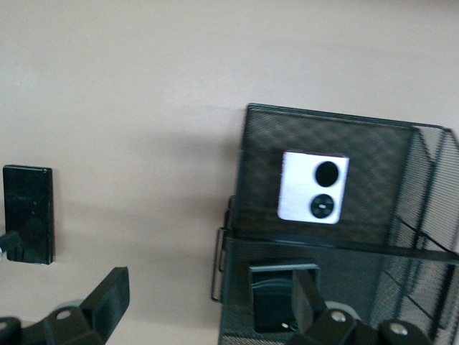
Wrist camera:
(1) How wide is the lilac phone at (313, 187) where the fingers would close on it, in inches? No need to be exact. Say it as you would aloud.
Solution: Three inches
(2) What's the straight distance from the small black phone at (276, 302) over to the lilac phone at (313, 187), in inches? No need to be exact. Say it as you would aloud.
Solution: Five inches
